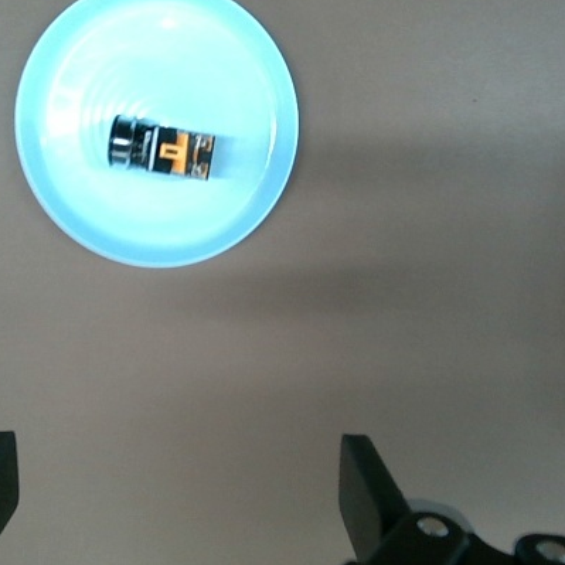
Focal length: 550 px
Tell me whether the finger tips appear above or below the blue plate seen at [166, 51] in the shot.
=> In the shot, the finger tips are below the blue plate seen at [166, 51].
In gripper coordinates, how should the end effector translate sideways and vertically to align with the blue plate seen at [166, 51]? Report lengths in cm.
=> Aligning the claw with the blue plate seen at [166, 51] in the tool frame takes 2.1 cm left and 18.0 cm up.
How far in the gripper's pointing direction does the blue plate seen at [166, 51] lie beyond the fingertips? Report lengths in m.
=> The gripper's remaining advance to be level with the blue plate seen at [166, 51] is 0.215 m.
